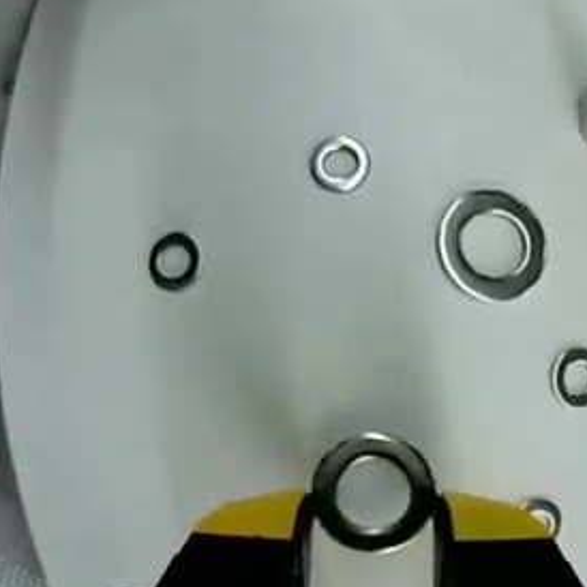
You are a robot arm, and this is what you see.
Width across the bright small washer at (341, 146), please.
1.9 centimetres
Looking at this photo, what's the depth of the bright small washer at (341, 146)?
14.3 centimetres
Looking at this photo, what's the depth of the dark small washer at (174, 238)?
13.9 centimetres
